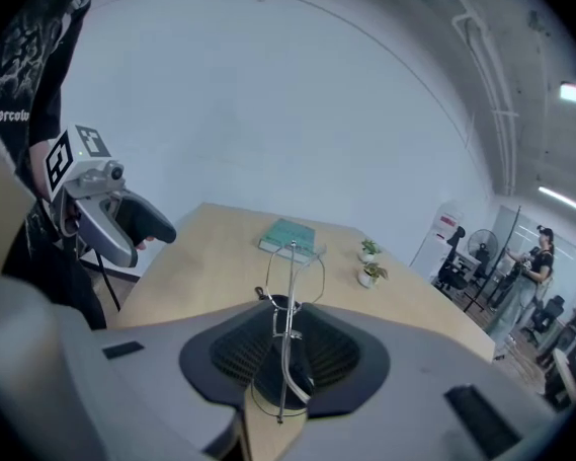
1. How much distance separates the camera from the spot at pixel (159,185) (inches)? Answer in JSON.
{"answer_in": 27.0}
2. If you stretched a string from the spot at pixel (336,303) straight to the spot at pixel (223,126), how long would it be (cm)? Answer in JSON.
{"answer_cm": 89.9}
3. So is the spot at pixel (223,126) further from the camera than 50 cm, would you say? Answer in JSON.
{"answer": true}
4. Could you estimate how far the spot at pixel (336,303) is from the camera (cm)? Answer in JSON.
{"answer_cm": 33.9}
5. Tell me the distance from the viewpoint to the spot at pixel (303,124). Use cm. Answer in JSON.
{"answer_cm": 73.9}
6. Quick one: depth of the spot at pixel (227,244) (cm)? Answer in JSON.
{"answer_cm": 44.6}
